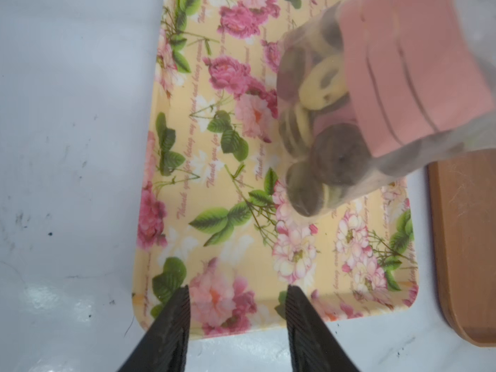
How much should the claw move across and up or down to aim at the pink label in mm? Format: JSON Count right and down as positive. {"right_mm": 68, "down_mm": -74}
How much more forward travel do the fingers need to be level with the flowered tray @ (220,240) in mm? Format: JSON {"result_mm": 52}
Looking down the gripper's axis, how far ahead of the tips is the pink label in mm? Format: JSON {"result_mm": 34}
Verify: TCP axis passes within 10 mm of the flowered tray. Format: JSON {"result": false}
